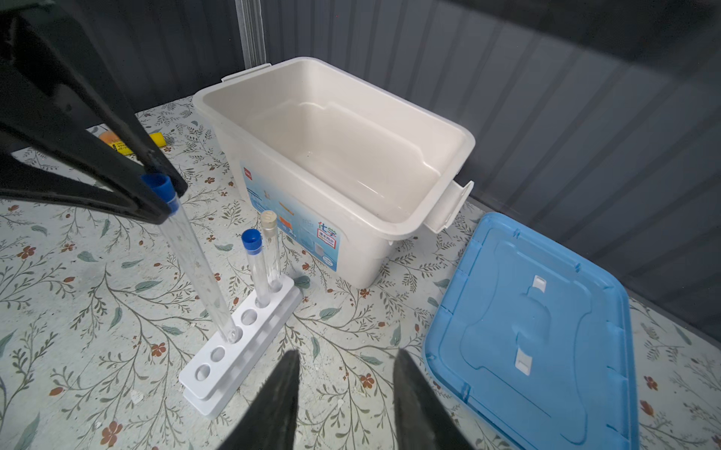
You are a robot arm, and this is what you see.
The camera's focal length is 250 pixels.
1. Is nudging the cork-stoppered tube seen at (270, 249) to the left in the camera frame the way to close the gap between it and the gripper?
no
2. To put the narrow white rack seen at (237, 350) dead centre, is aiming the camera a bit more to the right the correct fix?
no
